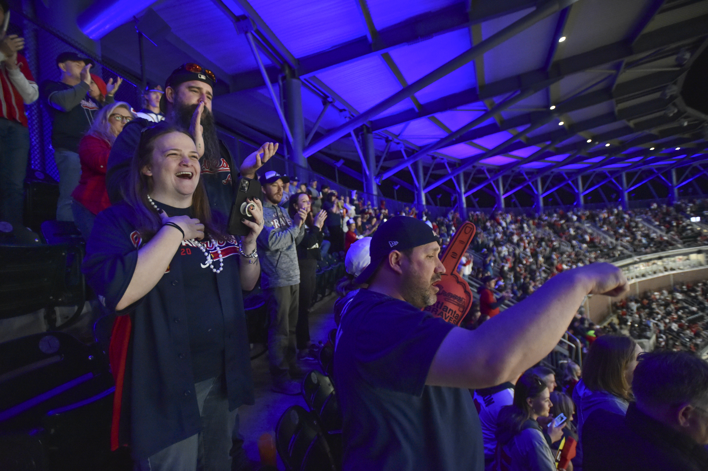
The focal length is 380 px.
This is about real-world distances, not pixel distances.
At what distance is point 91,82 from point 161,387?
3.51 metres

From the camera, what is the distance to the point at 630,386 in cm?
234

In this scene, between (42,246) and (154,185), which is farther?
(42,246)

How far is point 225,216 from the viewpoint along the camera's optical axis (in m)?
1.70

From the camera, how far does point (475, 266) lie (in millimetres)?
17562

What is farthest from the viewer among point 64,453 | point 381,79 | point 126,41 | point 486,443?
point 381,79

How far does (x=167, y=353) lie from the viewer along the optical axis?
1289 millimetres

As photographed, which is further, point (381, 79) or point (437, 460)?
point (381, 79)

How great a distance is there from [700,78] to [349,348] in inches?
1146

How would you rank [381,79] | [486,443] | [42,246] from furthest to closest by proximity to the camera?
[381,79] → [486,443] → [42,246]

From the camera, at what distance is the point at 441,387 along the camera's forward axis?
47.3 inches

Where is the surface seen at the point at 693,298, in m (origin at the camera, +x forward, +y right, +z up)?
(21.83, 19.65, -3.67)

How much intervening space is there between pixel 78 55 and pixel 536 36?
1244 centimetres

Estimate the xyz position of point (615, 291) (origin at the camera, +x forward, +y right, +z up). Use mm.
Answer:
(1018, 706, -152)

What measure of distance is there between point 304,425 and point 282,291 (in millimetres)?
1727

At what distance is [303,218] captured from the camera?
325cm

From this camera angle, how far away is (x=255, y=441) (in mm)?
2441

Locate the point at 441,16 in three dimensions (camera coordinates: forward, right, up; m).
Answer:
(9.36, 2.16, 5.44)

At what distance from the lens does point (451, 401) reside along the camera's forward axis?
3.99 feet

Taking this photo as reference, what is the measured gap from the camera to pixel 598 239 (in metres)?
28.3

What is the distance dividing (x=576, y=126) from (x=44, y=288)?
25225 mm

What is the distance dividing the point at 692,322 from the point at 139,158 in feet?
87.2

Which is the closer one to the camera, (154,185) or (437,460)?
(437,460)
